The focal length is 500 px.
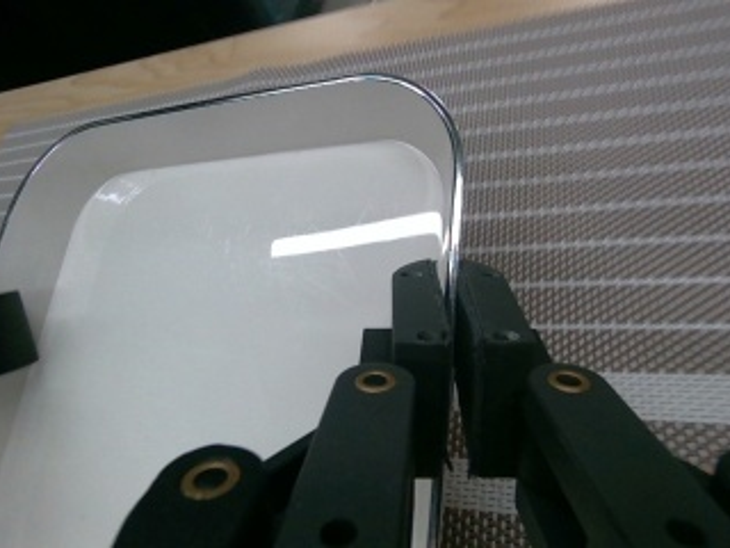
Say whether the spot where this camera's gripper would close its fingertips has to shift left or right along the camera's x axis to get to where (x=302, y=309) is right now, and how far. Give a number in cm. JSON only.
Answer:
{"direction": "left", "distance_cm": 3.5}

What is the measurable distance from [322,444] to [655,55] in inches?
6.60

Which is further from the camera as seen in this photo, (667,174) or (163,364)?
(163,364)

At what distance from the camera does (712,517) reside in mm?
44

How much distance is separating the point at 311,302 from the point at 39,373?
102 millimetres

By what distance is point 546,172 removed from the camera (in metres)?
0.149

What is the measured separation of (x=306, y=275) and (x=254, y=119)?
60 millimetres

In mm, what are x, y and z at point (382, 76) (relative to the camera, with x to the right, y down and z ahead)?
(5, -56, 141)

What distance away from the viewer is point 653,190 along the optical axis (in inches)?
5.17

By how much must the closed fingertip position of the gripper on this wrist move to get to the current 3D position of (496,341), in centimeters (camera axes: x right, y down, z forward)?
(0.2, 0.3, -4.0)

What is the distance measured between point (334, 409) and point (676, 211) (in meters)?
0.112

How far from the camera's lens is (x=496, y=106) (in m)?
0.172

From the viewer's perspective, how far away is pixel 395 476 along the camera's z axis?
0.172 feet

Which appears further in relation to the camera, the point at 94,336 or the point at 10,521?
the point at 94,336

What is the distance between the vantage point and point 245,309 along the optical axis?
0.159 metres

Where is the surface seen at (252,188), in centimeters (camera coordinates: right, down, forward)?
(-4.0, -3.0, 18.0)

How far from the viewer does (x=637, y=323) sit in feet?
0.380

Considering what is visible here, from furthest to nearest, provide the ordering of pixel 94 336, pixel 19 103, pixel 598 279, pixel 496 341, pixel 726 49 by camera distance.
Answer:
1. pixel 19 103
2. pixel 94 336
3. pixel 726 49
4. pixel 598 279
5. pixel 496 341

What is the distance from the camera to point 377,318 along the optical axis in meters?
0.131

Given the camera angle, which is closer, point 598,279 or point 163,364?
point 598,279

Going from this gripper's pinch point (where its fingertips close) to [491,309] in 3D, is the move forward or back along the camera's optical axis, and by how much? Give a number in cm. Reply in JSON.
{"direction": "back", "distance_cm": 3.1}

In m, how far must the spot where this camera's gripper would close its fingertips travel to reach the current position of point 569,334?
0.036

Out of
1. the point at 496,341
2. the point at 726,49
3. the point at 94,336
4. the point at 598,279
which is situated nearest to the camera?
the point at 496,341

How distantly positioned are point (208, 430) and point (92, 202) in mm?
113

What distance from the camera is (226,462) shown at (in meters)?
0.057

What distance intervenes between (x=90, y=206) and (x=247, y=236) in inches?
2.89

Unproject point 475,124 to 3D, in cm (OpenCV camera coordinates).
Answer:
(3.9, -5.2, 17.1)
